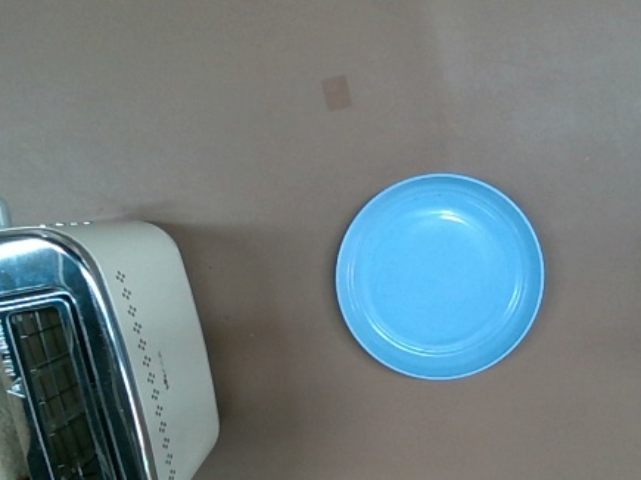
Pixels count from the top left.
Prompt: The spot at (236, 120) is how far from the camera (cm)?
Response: 56.8

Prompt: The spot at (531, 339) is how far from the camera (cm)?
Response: 55.1

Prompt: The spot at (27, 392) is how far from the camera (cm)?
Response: 41.5

